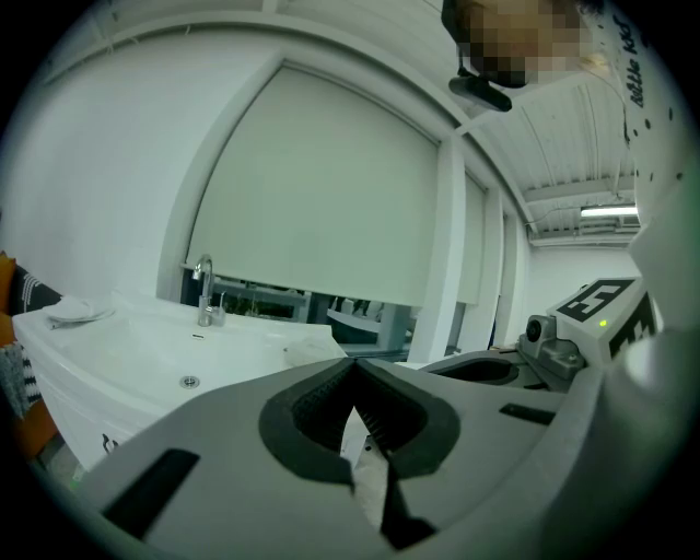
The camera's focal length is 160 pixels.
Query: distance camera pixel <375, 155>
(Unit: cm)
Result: 98 cm
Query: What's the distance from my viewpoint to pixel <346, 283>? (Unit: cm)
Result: 96 cm
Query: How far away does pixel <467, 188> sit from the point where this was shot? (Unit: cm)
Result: 155 cm
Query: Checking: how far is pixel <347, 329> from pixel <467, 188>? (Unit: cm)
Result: 212 cm
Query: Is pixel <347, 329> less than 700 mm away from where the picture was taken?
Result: no
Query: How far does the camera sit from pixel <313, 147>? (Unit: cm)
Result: 81 cm
